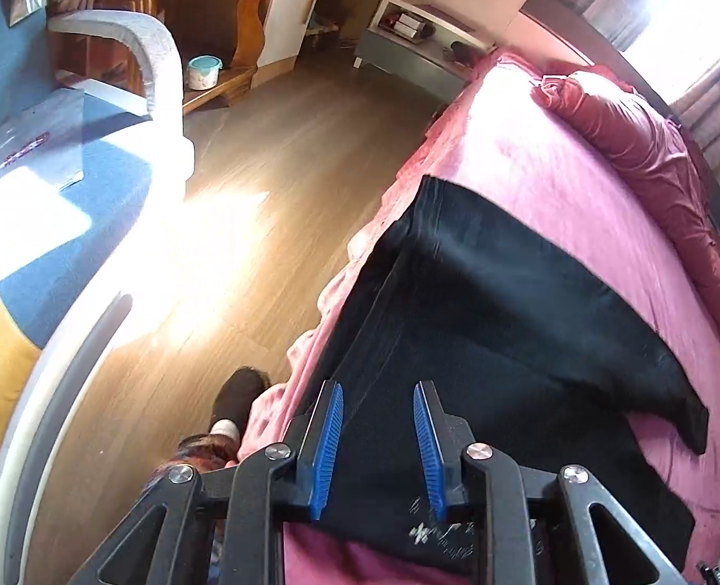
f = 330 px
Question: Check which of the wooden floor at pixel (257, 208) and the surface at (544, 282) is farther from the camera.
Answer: The wooden floor at pixel (257, 208).

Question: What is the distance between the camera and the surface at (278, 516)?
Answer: 6.3 cm.

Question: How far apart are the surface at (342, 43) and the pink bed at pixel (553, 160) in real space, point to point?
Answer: 153.4 cm.

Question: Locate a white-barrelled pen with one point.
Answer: I'd need a view that shows the white-barrelled pen, and this one doesn't.

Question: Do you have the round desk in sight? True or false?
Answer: False.

